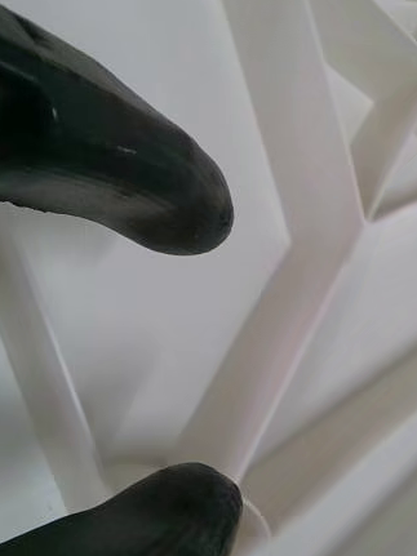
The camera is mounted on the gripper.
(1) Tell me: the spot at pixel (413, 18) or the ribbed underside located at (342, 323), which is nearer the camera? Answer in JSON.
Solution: {"value": "ribbed underside located at (342, 323)"}
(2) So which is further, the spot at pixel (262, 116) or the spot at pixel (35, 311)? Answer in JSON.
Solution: {"value": "spot at pixel (262, 116)"}
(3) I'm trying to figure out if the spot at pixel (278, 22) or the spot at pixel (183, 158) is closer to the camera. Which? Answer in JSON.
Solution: {"value": "spot at pixel (183, 158)"}
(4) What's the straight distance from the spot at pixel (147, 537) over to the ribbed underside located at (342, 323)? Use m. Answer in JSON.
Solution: {"value_m": 0.119}
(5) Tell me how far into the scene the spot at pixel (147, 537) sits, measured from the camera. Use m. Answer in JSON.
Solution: {"value_m": 0.072}
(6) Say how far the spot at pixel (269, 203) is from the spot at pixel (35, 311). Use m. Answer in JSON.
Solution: {"value_m": 0.082}
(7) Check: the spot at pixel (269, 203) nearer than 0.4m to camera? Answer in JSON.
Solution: {"value": true}
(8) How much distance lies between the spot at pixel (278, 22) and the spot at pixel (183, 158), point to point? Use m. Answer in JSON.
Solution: {"value_m": 0.099}
